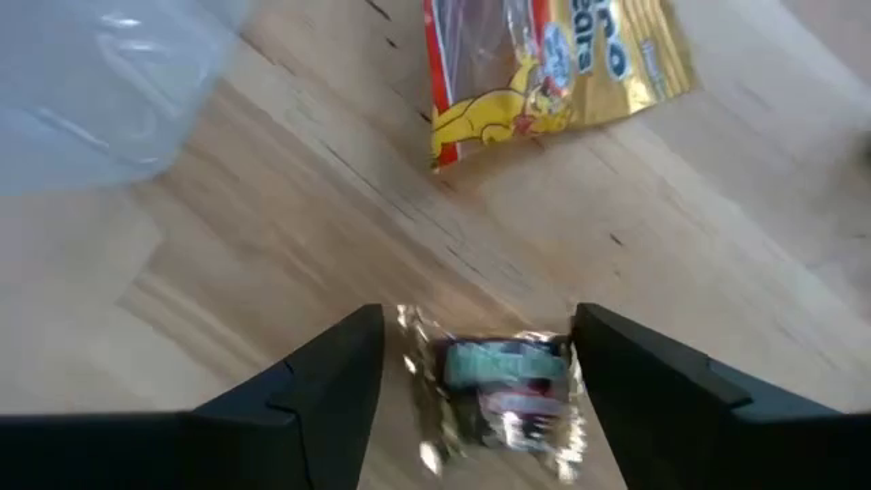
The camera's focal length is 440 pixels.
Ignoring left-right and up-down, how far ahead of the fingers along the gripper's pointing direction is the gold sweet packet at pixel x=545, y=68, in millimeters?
14 mm.
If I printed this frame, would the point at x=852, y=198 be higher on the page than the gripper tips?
Yes.
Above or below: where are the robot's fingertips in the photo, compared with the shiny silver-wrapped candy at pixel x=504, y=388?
Above.
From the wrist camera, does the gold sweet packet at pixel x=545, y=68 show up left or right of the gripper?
Right.
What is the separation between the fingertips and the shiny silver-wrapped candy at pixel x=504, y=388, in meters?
0.017 m.
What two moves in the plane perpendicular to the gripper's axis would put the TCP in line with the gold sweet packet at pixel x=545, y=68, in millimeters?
13 mm to the right, 58 mm up.
